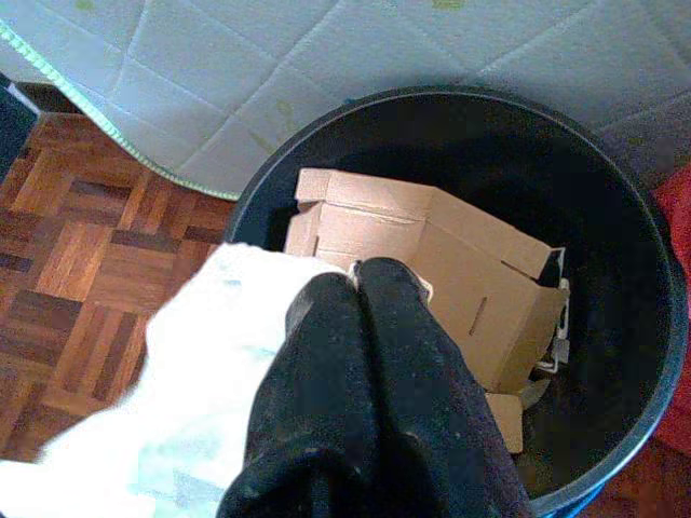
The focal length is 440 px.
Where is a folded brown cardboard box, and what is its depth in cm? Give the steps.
Pixel: (432, 264)
Opposite edges: (298, 208), (551, 333)
Span in pixels = √((551 - 298)² + (333 - 208)²) = 282 px
Actual span ≈ 22.9 cm
Distance = focal length × actual span / span in pixels = 440 × 22.9 / 282 = 35.7 cm
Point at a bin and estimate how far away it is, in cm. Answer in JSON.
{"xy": [605, 281], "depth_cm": 30.8}
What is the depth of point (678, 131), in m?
0.32
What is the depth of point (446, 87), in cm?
30.8
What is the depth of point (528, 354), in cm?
34.7
